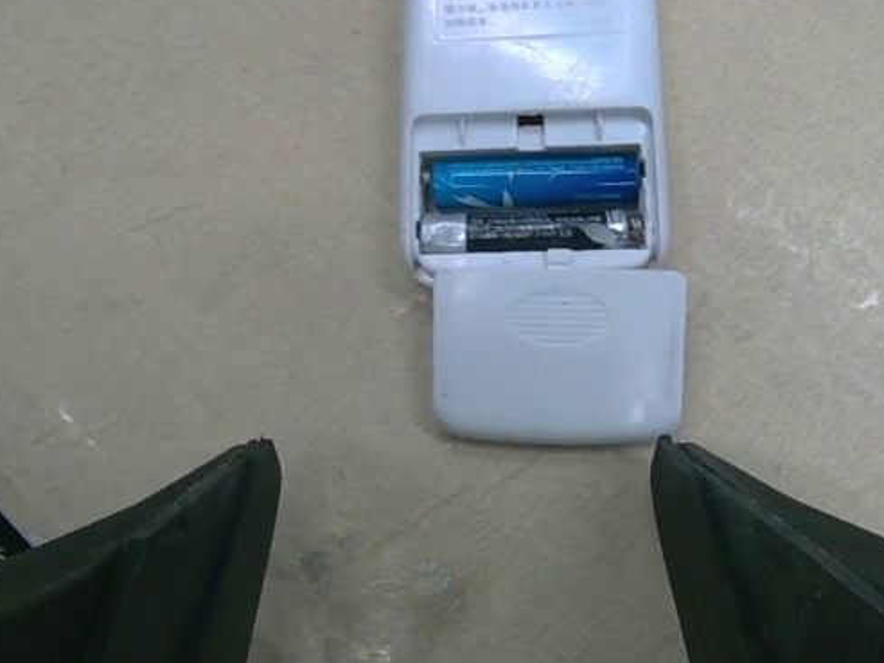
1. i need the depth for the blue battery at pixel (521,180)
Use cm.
15.9 cm
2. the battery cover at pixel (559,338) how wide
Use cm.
3.4 cm
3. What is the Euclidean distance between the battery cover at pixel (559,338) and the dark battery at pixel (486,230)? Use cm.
2.7 cm
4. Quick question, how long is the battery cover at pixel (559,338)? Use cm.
4.8 cm
